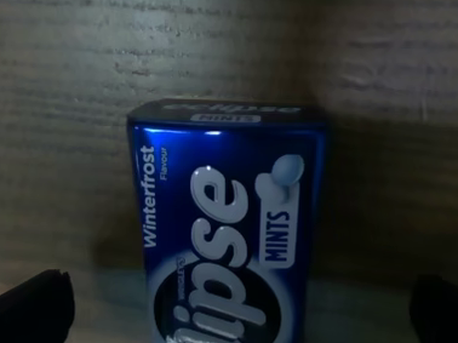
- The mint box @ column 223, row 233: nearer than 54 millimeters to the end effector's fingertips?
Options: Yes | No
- Yes
